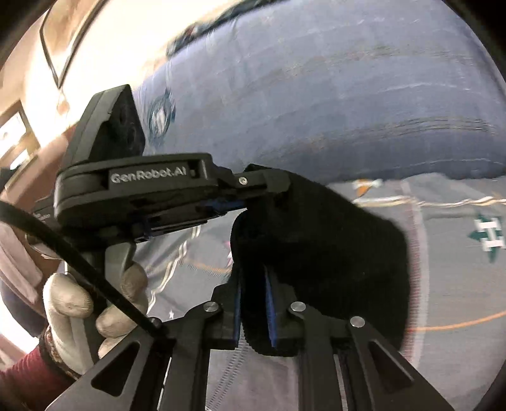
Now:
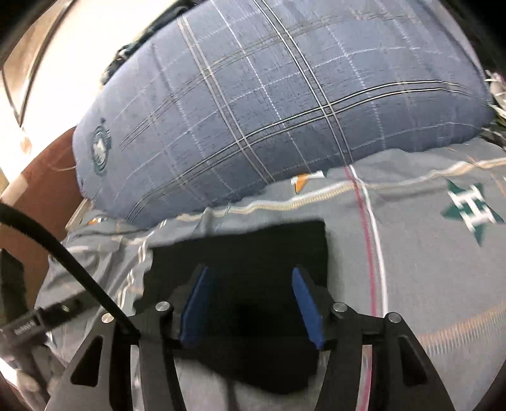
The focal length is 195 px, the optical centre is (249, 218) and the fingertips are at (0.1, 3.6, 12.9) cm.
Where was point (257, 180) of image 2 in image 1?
[322, 177]
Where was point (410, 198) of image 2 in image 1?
[447, 218]
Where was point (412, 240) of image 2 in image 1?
[445, 251]
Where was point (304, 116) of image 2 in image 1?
[371, 130]
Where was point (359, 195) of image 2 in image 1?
[412, 208]
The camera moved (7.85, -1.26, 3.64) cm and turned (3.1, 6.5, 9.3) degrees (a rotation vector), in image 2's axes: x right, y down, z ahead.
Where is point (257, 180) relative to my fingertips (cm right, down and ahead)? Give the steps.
Same point in image 1: (322, 177)
Lens distortion: too large to triangulate
Estimated depth ≈ 36.3 cm
Right of the camera ≈ 1.4 cm
Down from the camera ≈ -7.2 cm
Offset = (right, down, depth) - fingertips = (1.4, -7.2, 36.3) - (0.1, 3.6, 12.9) = (1.3, -10.8, 23.4) cm
Would closing now pinch that exact spot? no
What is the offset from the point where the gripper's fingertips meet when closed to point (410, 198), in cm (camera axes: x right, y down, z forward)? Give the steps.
Same point in image 1: (447, 218)
Lens distortion: too large to triangulate
Estimated depth ≈ 17.5 cm
Right of the camera ≈ 19.4 cm
Down from the camera ≈ -2.4 cm
Offset = (right, down, depth) - fingertips = (19.4, -2.4, 17.5) - (0.1, 3.6, 12.9) = (19.3, -6.0, 4.6) cm
Would closing now pinch that exact spot? no
